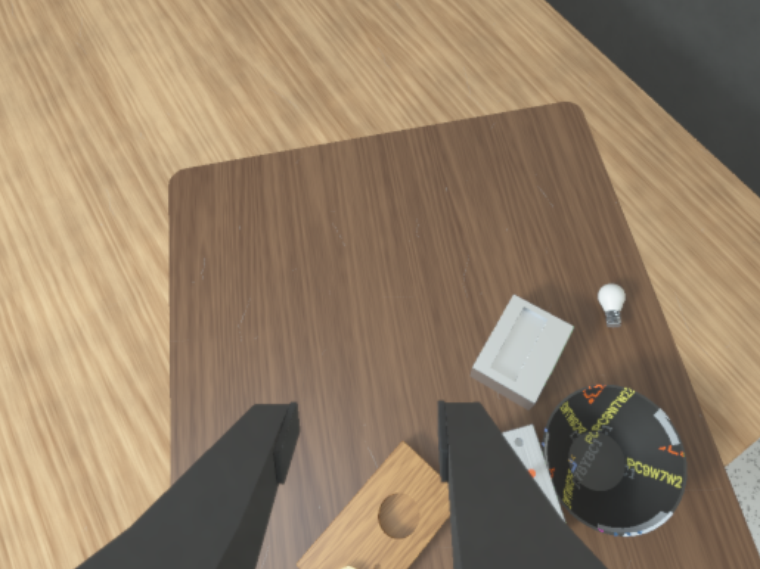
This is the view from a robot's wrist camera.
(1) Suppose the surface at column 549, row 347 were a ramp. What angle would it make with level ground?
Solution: about 0 degrees
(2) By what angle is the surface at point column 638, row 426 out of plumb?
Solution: about 31 degrees
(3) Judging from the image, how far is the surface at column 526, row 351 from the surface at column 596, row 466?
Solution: about 99 millimetres
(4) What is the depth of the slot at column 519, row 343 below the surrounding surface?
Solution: about 7 millimetres
